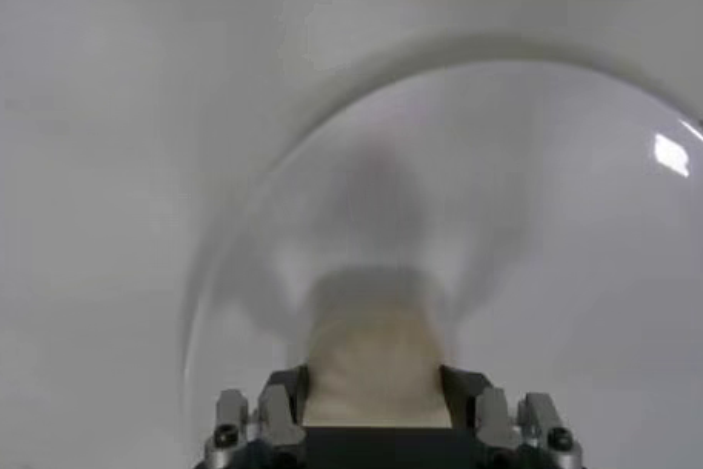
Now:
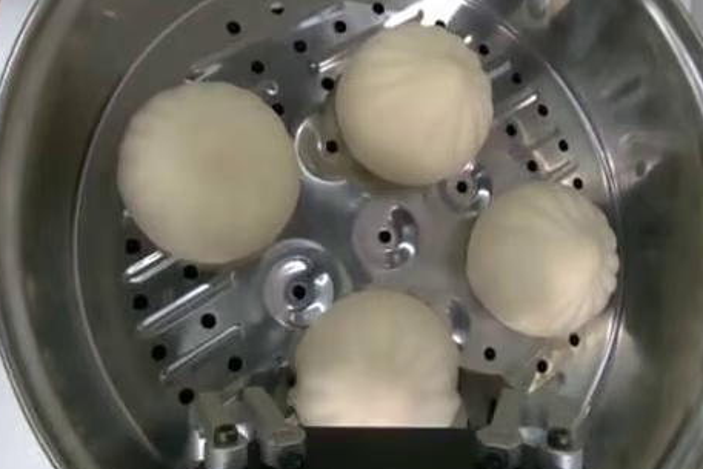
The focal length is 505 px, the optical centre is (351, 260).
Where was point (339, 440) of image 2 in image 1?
on the gripper
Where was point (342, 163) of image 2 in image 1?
out of view
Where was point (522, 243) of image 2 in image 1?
out of view
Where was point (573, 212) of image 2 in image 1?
out of view
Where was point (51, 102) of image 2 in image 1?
out of view
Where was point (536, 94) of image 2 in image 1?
out of view
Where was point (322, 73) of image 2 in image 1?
out of view
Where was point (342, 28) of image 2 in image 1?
out of view
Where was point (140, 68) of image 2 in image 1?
out of view
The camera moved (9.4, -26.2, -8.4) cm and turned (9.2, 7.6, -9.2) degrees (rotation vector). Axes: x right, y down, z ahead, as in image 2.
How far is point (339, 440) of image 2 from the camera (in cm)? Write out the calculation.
Match in image 1: it moves with the camera, so can't triangulate
Estimated depth ≈ 15.9 cm
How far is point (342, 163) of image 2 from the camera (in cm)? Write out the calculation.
Match in image 1: out of view, so can't triangulate
Estimated depth ≈ 24.5 cm
